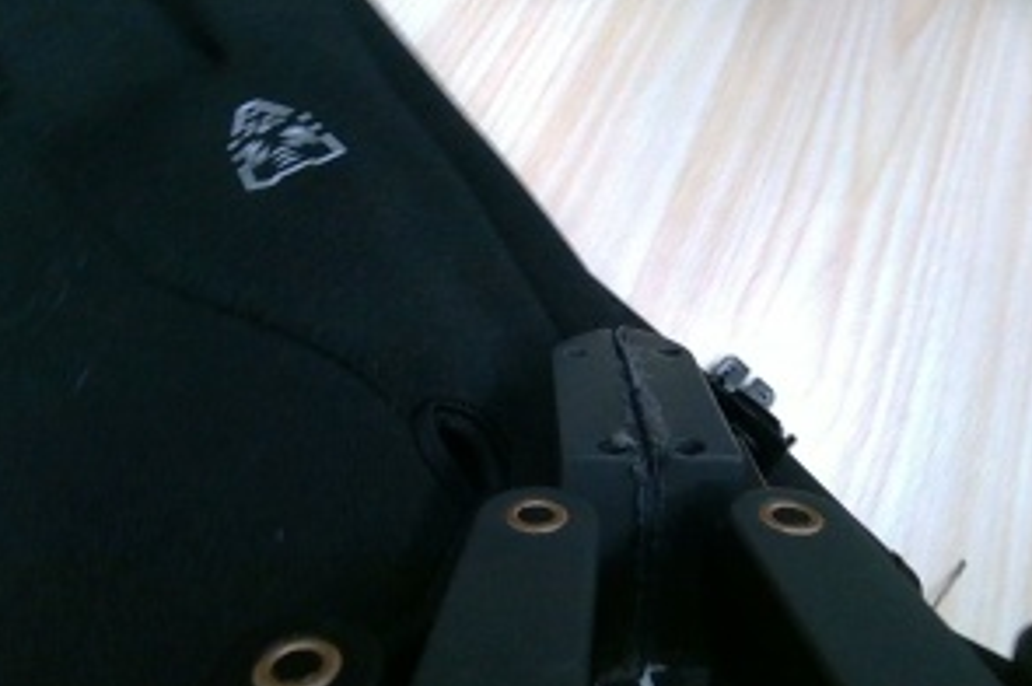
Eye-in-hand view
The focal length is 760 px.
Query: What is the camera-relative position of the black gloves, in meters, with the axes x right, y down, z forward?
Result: (-0.063, -0.009, 0.099)
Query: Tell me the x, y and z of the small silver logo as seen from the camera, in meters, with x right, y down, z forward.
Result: (-0.043, -0.033, 0.123)
